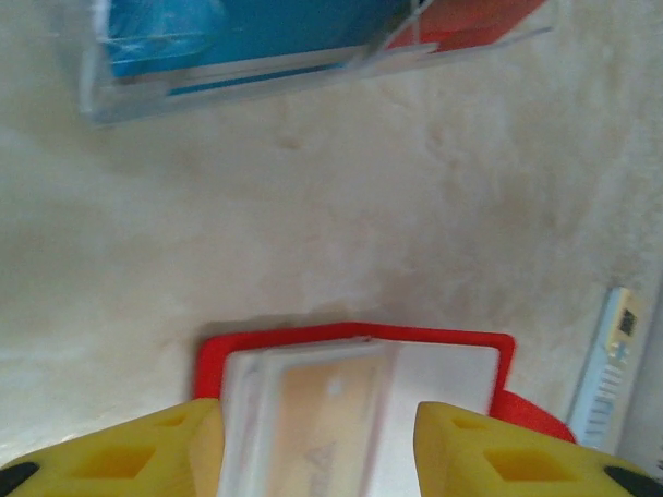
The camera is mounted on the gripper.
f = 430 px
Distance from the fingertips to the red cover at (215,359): 60mm.
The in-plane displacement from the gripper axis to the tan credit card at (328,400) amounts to 4mm right and 49mm down.
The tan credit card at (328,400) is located 76mm from the end effector's fingertips.
